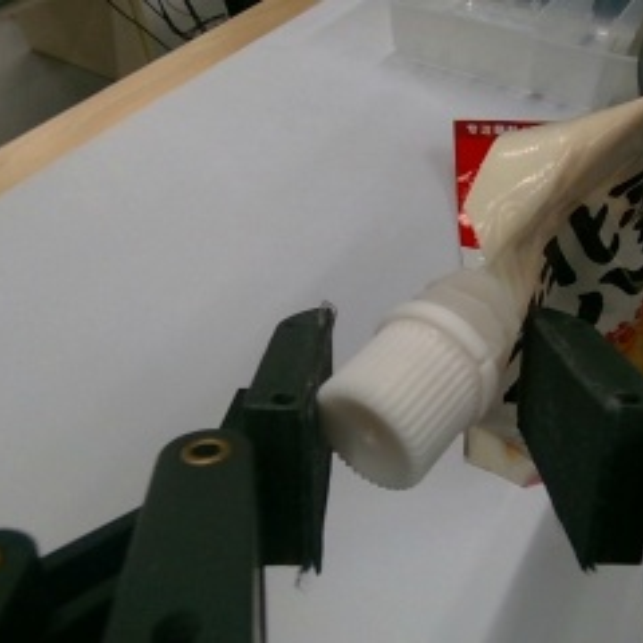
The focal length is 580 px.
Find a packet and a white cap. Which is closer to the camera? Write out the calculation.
Packet: at (582, 221), depth ≈ 11.6 cm
White cap: at (411, 392), depth ≈ 7.9 cm
Comparison: 7.9 < 11.6
Answer: white cap
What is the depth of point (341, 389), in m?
0.080
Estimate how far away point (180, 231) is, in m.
0.362
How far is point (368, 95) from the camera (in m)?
0.461
